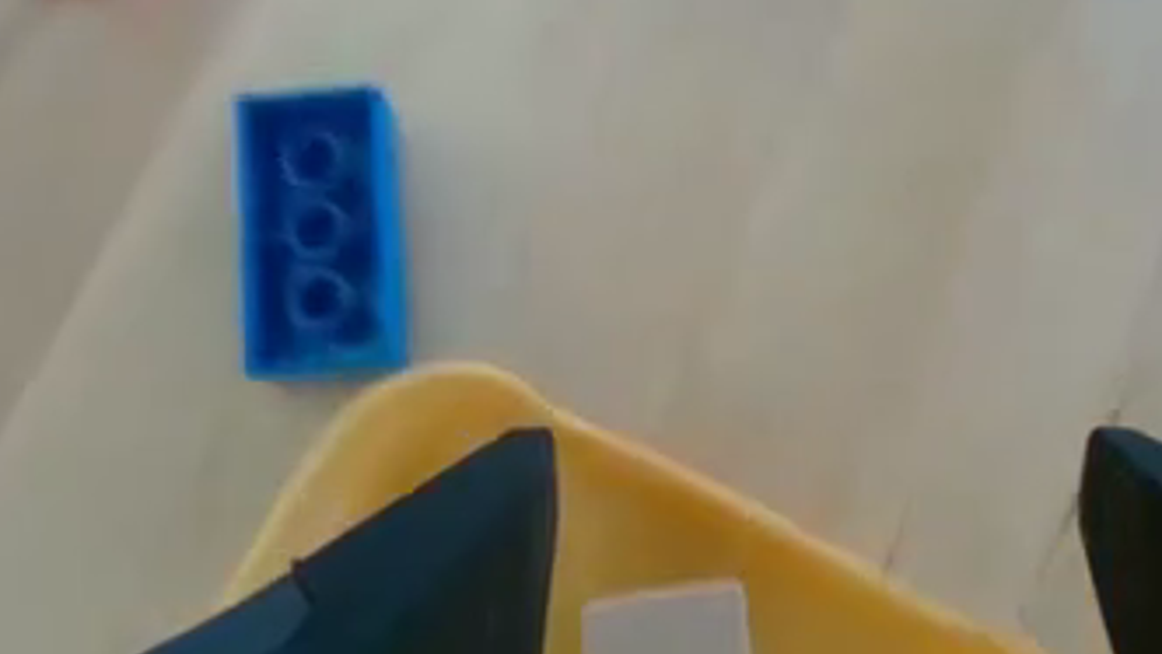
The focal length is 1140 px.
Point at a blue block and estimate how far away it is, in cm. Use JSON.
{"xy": [316, 138], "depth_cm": 26.1}
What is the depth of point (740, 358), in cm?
28.0
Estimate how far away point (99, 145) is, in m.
0.277
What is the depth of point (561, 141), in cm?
28.8
